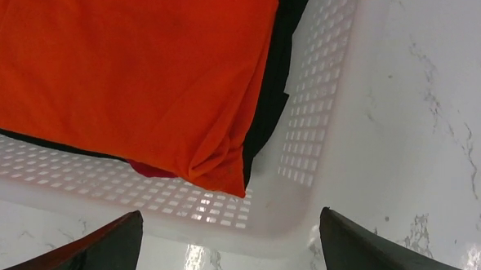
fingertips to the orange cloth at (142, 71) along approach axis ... 144mm
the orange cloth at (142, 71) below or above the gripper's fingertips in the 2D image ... Above
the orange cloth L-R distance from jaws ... Left 69mm
